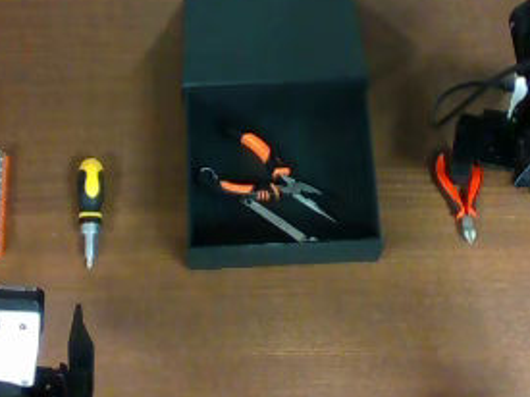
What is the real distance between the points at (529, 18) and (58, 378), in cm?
52.6
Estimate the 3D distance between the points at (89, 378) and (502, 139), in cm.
45.4
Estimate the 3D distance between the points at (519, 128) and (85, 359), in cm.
44.6
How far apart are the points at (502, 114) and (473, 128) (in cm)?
3.2
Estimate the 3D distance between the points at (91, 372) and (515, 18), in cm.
50.4
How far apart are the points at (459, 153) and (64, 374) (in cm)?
44.1
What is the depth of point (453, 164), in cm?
88.7
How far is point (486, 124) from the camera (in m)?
0.879
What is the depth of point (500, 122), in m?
0.880
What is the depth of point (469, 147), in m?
0.889
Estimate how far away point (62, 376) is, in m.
0.712
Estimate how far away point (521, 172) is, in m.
0.854
